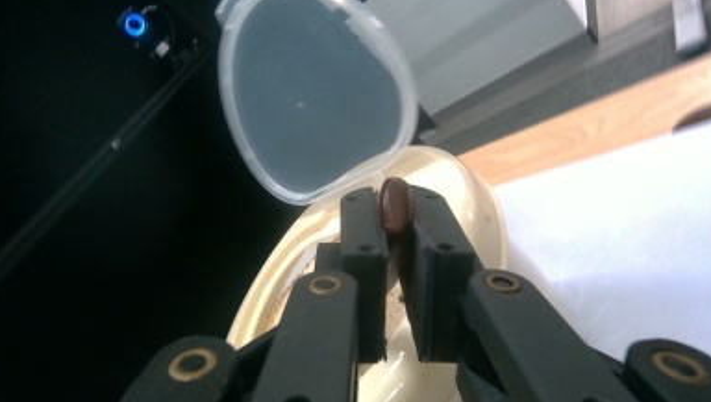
**What's the distance from my viewpoint to the spot at (99, 56)? Tell me briefly.**
Approximately 115.6 cm.

**Which has the larger distance to the camera, the spot at (54, 267) or the spot at (187, 323)? Tell me briefly.**
My answer is the spot at (187, 323).

**Which is nearer to the camera, would you say: the spot at (384, 69) or the spot at (600, 91)? Tell me briefly.**
Looks like the spot at (384, 69).

**From the camera's point of view, is the spot at (582, 76) more than 81 cm away?**
yes

**What's the depth of the spot at (636, 223) in this frame? Tell me briefly.**
The spot at (636, 223) sits about 27.7 cm away.

